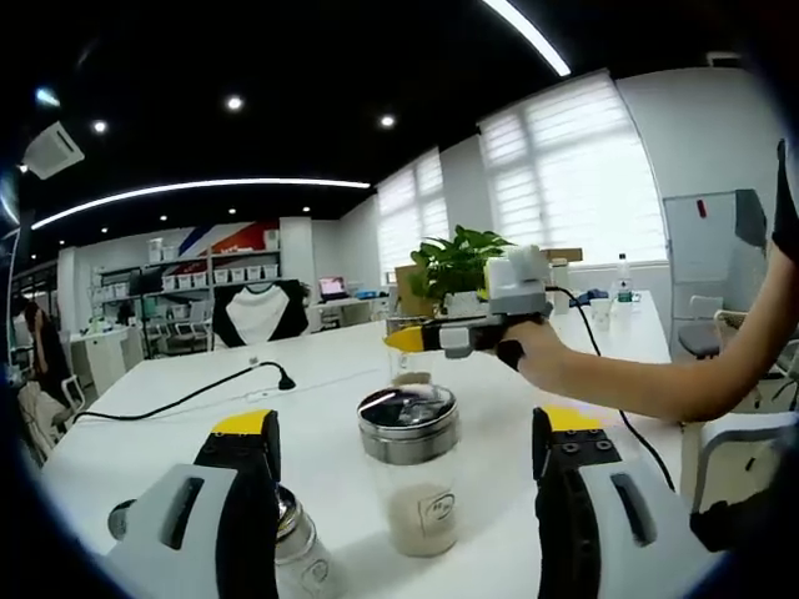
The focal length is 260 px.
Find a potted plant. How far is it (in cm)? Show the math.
Position in the image: (451, 277)
Edges: (435, 302), (470, 230)
Span in pixels = sqrt((470 - 435)^2 + (302 - 230)^2) = 80 px
Real span: about 28.2 cm
Depth = focal length * real span / span in pixels = 260 * 28.2 / 80 = 91.7 cm
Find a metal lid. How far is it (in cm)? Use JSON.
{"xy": [408, 423], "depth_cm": 11.0}
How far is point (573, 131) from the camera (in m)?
1.68
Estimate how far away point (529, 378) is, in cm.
24.7
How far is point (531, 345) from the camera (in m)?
0.24
